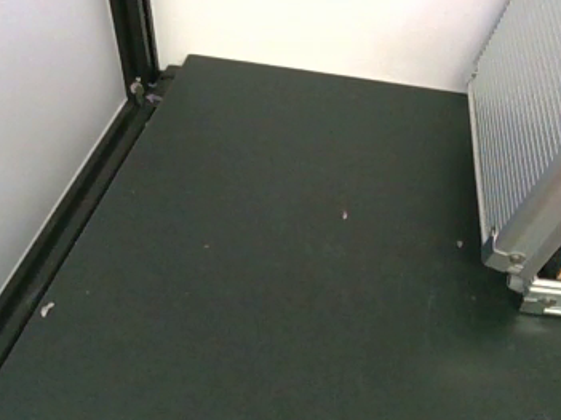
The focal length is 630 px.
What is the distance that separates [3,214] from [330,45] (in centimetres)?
32.4

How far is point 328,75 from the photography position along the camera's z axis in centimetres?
60.9

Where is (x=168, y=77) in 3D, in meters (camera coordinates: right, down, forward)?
(-0.113, -0.133, 0.629)

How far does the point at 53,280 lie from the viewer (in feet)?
1.458

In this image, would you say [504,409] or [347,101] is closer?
[504,409]

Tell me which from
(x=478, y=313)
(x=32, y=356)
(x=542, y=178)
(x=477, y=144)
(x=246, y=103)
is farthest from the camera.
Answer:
(x=246, y=103)

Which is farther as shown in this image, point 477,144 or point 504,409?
point 477,144

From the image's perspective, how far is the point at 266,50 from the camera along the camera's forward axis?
0.609 meters

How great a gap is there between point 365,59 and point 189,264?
270 mm

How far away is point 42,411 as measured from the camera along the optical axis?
1.191ft

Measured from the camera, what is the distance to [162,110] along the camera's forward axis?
1.859 feet

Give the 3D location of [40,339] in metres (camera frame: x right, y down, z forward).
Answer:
(-0.158, 0.085, 0.397)

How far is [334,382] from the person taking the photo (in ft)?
1.260

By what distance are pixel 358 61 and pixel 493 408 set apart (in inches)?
13.35

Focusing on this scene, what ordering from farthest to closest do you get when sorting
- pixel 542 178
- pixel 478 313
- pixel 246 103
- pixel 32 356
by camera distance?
pixel 246 103
pixel 478 313
pixel 32 356
pixel 542 178

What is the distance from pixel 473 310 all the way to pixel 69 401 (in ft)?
0.876

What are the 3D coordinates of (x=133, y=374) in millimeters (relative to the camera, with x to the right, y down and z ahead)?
(-92, 103, 383)

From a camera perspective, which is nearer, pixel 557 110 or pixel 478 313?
pixel 557 110

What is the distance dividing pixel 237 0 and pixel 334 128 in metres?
0.150

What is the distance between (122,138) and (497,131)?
333mm

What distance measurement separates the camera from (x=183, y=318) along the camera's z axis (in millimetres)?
413

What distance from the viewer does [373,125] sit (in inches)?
21.96

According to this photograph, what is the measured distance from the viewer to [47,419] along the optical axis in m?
0.359
